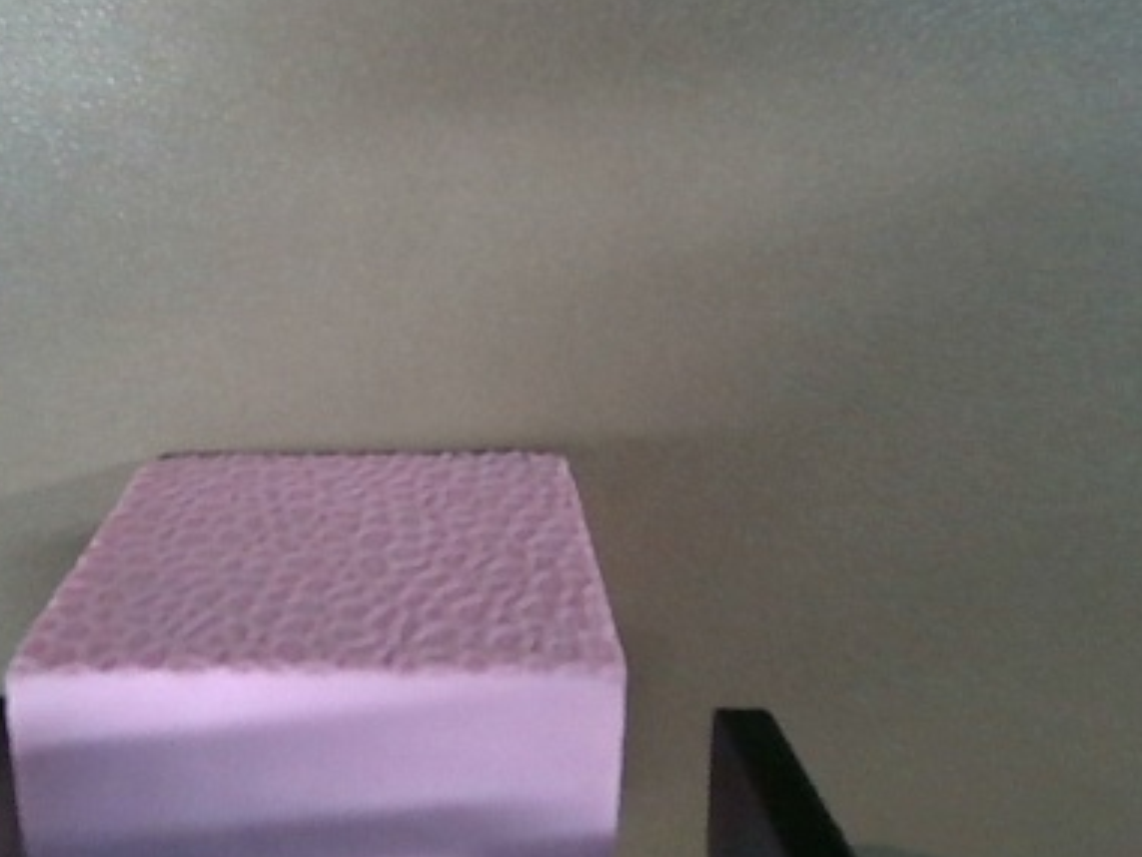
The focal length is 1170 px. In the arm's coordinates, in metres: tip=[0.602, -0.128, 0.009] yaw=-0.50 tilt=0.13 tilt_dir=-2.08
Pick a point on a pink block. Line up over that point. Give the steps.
Pink block: pixel (319, 684)
Spot straight below the gripper: (371, 769)
Offset right in the picture ≈ -0.001 m
Offset up in the picture ≈ 0.039 m
Picture right, in the arm's axes = (cos(yaw), sin(yaw)) = (cos(-0.50), sin(-0.50)) = (0.878, -0.479)
Picture up, in the arm's axes = (-sin(yaw), cos(yaw)) = (0.479, 0.878)
Move = offset right × picture right + offset up × picture up = -0.001 × (0.878, -0.479) + 0.039 × (0.479, 0.878) = (0.018, 0.035) m
New position = tip + move = (0.602, -0.128) + (0.018, 0.035) = (0.620, -0.093) m
Length of the move = √(0.018² + 0.035²) = 0.039 m
Lined up to begin with (within 0.02 m)? 0.039 ≥ 0.02, so no
